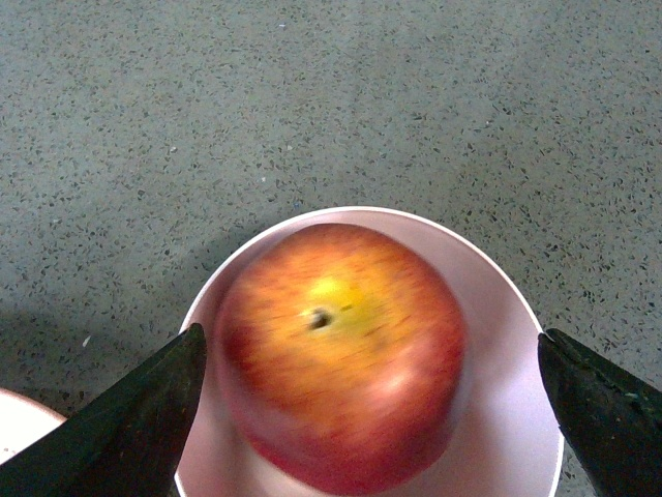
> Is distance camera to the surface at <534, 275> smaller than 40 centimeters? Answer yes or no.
yes
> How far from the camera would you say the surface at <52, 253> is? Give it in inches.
approximately 6.9 inches
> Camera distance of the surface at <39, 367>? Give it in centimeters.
approximately 15.4 centimeters
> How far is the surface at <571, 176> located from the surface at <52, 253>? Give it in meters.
approximately 0.245 meters
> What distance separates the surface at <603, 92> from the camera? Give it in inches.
approximately 9.2 inches
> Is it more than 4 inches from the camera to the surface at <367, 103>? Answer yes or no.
yes
